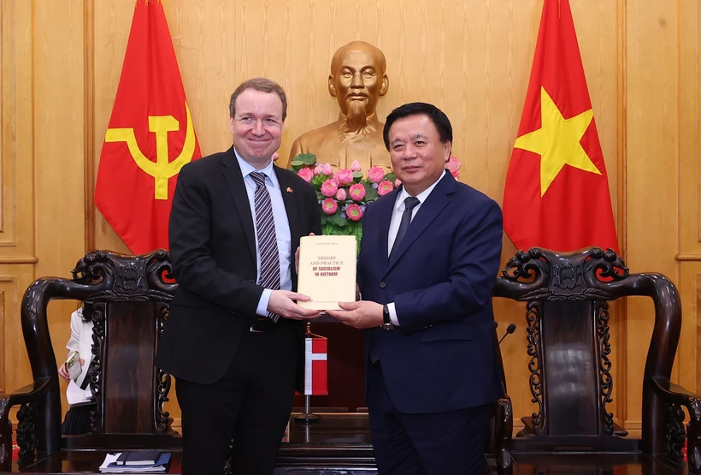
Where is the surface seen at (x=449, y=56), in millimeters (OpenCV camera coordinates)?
(599, -1100, 4109)

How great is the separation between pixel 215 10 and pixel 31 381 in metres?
2.46

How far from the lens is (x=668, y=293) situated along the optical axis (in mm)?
2303

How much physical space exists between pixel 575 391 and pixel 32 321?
1.88 meters

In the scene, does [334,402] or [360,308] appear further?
[334,402]

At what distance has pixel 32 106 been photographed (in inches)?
156

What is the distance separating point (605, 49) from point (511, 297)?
7.58 ft

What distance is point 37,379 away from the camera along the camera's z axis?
2309mm

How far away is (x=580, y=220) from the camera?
12.4ft

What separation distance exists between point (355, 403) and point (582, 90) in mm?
2177

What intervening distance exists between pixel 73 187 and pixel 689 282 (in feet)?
11.9

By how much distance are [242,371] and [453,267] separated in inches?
26.3

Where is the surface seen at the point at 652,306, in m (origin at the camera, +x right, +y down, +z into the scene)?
(1.76, 0.40, 3.94)

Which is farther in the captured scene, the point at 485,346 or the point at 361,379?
the point at 361,379

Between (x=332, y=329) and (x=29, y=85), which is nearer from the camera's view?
(x=332, y=329)

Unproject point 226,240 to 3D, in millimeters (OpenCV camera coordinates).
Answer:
(-363, 10, 1975)

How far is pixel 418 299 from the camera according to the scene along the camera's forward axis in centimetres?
185

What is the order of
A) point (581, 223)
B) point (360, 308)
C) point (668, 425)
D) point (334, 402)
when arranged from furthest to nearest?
point (581, 223)
point (334, 402)
point (668, 425)
point (360, 308)

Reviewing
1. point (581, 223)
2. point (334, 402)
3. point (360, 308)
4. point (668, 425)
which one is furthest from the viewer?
point (581, 223)

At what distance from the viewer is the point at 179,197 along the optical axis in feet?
6.53

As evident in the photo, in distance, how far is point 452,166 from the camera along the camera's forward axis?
3.23 metres

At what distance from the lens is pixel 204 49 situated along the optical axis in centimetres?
412

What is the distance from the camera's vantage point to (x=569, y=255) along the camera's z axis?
2432 mm
